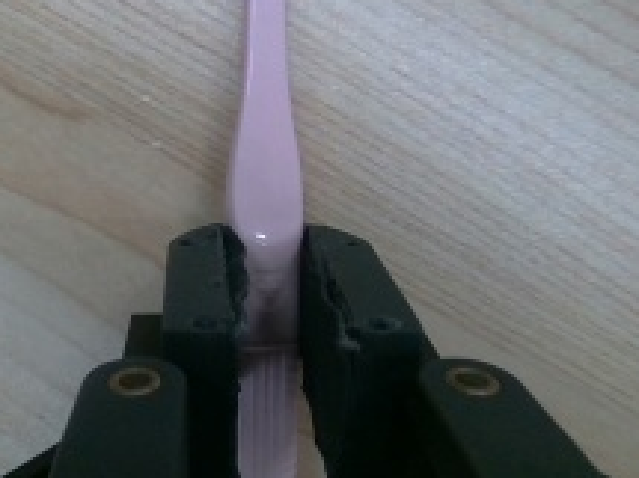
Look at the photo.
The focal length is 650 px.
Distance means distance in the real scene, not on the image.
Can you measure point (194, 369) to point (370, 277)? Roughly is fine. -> 1 inch
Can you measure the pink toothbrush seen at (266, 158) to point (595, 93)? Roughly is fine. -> 2 inches
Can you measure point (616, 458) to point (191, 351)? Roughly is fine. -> 3 inches
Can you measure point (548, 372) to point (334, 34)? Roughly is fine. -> 3 inches
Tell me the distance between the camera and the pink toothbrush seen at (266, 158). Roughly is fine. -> 4 inches
